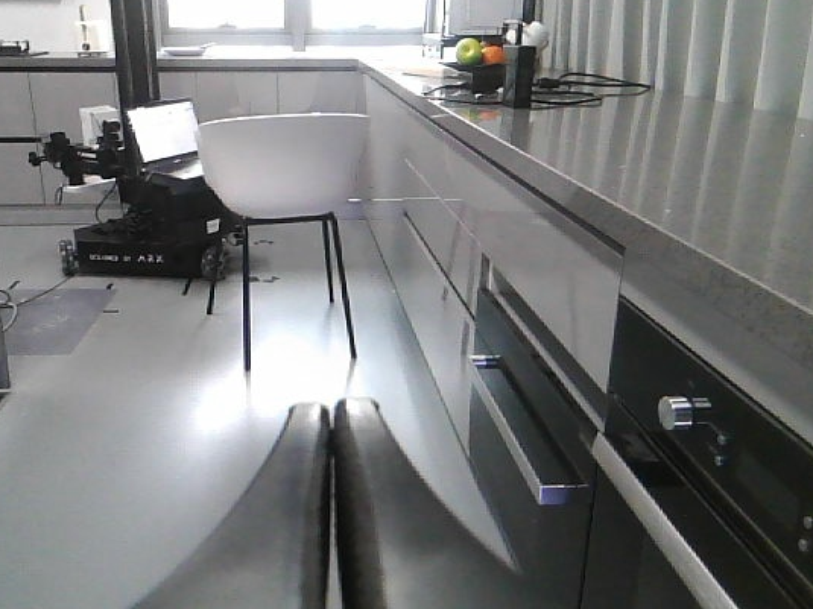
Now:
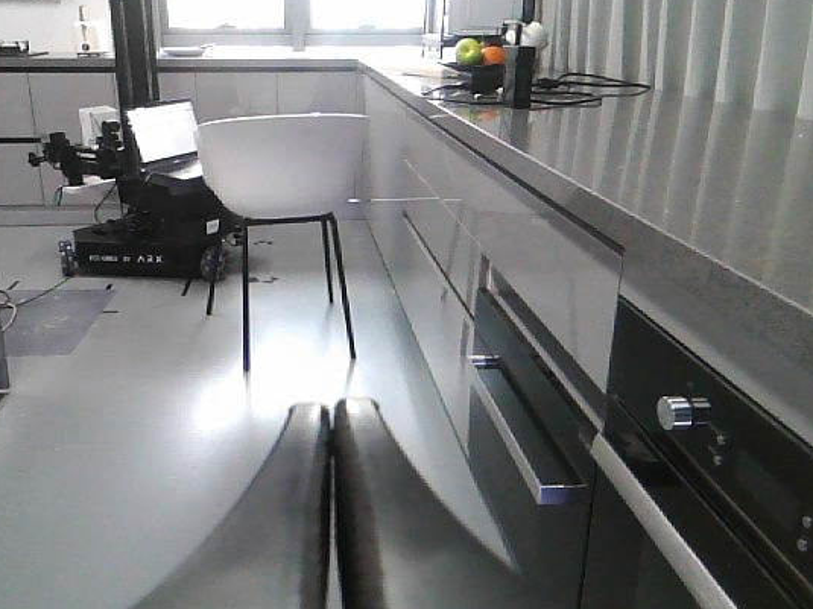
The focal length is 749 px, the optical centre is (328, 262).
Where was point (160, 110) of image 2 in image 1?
[160, 109]
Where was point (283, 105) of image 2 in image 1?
[283, 105]
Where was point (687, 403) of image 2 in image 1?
[688, 403]
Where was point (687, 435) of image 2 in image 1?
[688, 434]
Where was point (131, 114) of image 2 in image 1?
[131, 114]
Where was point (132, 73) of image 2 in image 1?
[133, 73]
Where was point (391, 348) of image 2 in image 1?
[391, 348]
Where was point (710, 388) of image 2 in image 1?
[711, 387]
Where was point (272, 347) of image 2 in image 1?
[273, 346]
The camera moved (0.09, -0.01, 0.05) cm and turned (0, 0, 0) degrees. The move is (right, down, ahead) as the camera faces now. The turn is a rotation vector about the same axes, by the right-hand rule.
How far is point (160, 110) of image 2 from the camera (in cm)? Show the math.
Match in image 1: (160, 109)
Lens distortion: small
With the camera's turn undone = (160, 109) rotated by (0, 0, 0) degrees = (160, 109)
Disparity in y = 109 − 110 = -1 px, too small to triangulate
Depth ≈ 317.8 cm
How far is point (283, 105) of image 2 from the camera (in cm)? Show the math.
Match in image 1: (283, 105)
Lens distortion: small
With the camera's turn undone = (283, 105) rotated by (0, 0, 0) degrees = (283, 105)
Disparity in x = 283 − 283 = 0 px, too small to triangulate
Depth ≈ 404.0 cm
